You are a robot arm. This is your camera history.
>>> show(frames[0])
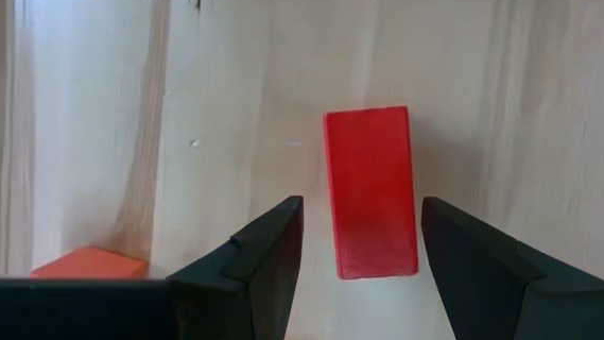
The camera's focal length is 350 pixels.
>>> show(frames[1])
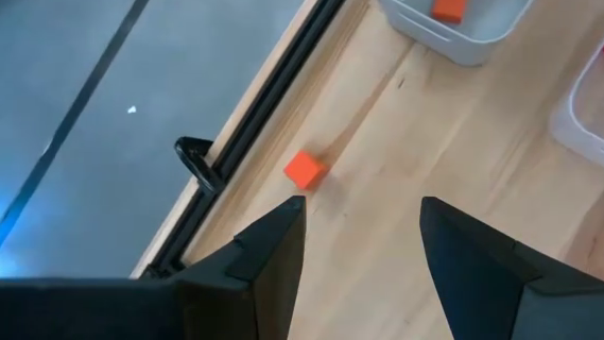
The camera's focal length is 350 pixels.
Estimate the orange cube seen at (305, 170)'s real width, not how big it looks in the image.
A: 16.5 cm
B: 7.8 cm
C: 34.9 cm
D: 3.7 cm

D

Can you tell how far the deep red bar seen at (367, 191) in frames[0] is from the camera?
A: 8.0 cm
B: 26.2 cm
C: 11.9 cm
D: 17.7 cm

C

